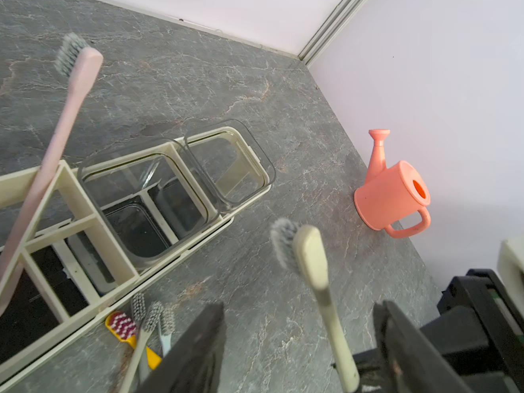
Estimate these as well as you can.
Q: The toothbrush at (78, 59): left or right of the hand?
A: Left
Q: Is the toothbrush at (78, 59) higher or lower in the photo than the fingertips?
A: Higher
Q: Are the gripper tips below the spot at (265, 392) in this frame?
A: No
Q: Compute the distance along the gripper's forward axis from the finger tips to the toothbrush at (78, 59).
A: Around 7.7 cm
